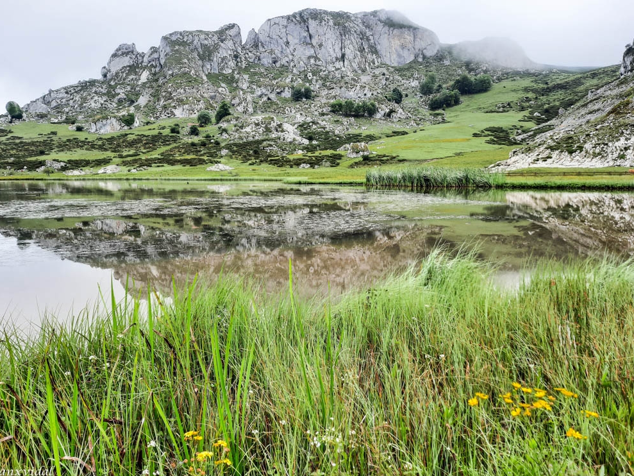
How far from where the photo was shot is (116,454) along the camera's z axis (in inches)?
64.2

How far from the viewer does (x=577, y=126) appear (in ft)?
150

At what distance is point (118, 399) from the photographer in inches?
81.8

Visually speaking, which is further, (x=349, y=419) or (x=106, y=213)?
(x=106, y=213)

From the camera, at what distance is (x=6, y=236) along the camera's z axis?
33.2 ft

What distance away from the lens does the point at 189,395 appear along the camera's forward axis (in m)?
2.16

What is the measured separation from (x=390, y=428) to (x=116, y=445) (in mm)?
1475

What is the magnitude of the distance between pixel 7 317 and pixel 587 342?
6.33m

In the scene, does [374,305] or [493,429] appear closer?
[493,429]

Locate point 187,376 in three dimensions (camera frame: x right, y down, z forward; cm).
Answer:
(-78, 84, 201)

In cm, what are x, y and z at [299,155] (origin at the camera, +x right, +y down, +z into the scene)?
(-409, -1950, 7825)

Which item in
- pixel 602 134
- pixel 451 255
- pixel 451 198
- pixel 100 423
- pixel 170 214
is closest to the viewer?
pixel 100 423

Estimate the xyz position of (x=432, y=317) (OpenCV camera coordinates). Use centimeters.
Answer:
(113, 77, 325)

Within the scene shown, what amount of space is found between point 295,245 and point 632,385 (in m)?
7.55

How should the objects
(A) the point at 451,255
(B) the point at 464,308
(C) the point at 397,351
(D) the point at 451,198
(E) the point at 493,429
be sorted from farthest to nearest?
(D) the point at 451,198, (A) the point at 451,255, (B) the point at 464,308, (C) the point at 397,351, (E) the point at 493,429

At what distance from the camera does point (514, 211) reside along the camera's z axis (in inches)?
609

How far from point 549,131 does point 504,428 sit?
2824 inches

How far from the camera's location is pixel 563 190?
25341 mm

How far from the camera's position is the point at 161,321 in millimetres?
2825

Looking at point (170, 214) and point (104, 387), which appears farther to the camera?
point (170, 214)

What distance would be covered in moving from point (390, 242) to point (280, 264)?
11.9 feet

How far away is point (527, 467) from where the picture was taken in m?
1.45

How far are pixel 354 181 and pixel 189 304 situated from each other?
36.1 metres
